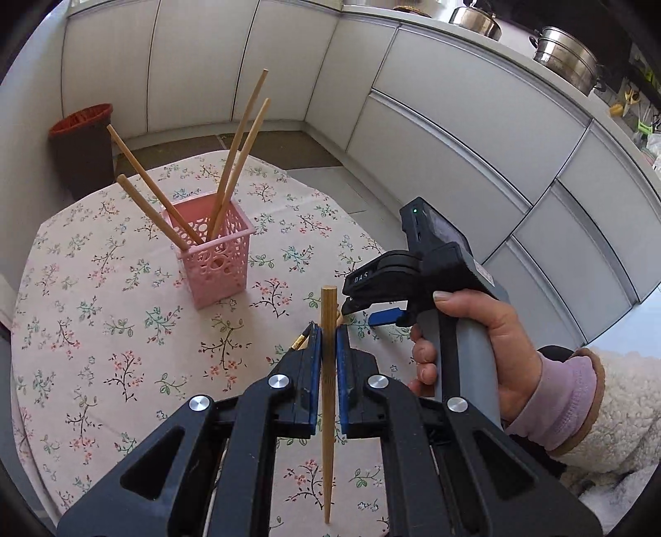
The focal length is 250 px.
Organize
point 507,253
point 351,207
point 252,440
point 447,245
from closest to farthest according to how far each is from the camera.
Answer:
point 252,440 < point 447,245 < point 507,253 < point 351,207

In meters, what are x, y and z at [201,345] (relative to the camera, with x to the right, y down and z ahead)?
(-0.137, 0.080, 0.238)

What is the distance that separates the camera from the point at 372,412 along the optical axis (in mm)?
70

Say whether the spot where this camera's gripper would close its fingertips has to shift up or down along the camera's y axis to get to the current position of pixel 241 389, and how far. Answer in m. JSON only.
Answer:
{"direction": "down", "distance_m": 0.085}

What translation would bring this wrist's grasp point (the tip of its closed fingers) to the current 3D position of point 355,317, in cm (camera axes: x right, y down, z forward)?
(3.2, 2.6, 19.1)

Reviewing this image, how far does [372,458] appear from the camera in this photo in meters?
0.211

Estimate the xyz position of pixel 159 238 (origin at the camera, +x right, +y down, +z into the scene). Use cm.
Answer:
(-24.0, -4.4, 29.9)

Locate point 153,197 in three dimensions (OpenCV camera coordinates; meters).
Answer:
(-0.288, -0.118, 0.331)

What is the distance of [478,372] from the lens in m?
0.123

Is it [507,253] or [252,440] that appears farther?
[507,253]

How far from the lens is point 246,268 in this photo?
26.7 cm

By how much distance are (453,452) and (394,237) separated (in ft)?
2.932

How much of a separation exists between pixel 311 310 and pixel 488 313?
0.211 metres

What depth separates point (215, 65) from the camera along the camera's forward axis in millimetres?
708

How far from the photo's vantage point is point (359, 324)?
0.317 meters

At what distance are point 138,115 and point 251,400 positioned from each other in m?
1.185

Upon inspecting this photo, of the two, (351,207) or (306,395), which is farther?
(351,207)

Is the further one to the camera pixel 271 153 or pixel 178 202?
pixel 271 153

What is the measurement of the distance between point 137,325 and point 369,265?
0.845 feet

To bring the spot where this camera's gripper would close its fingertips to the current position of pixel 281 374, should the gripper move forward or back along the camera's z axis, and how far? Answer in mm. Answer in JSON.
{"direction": "back", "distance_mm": 48}

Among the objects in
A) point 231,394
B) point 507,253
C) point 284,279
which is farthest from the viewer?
point 507,253

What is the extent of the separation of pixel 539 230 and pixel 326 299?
71.1cm

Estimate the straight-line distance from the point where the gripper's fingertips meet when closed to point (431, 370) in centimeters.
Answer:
8.1

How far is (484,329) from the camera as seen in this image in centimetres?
14.3

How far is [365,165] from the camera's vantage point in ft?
3.241

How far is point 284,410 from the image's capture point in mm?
70

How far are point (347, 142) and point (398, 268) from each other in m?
1.010
